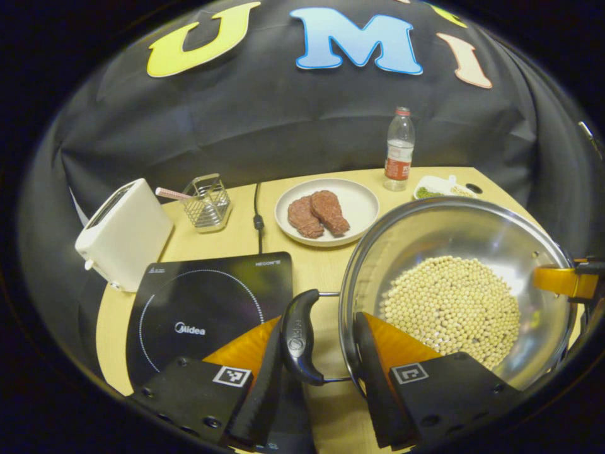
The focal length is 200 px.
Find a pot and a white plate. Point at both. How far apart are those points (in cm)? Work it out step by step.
Pot: pixel (461, 227), depth ~ 20.4 cm
White plate: pixel (358, 199), depth ~ 42.0 cm
Difference across the image ~ 11.5 cm
Depth difference = 42.0 - 20.4 = 21.6 cm
Straight-line distance = sqrt(difference across the image**2 + depth difference**2) = sqrt(11.5**2 + 21.6**2) = 24.5 cm
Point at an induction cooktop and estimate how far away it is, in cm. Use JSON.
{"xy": [204, 298], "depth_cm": 21.7}
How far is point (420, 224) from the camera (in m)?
0.201
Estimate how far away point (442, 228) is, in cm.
20.8
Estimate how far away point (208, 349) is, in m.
0.161
